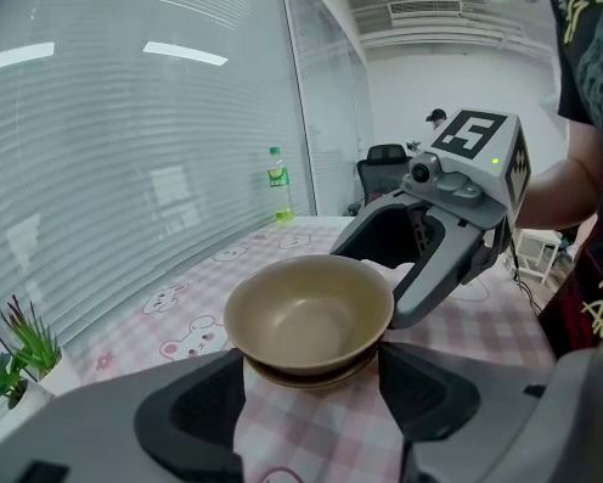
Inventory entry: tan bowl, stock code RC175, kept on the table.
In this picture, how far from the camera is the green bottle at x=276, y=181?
Around 57.5 cm.
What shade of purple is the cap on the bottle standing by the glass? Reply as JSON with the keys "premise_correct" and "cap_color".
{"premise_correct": false, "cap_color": "green"}
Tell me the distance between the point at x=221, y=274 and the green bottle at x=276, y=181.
35.4 cm
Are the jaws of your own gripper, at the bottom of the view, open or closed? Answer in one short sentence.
My gripper's jaws are open.
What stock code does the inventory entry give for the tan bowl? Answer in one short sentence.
The stock code for the tan bowl is RC175.
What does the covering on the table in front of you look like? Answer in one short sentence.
It is a pink and white checked cloth with cartoon animals on it.
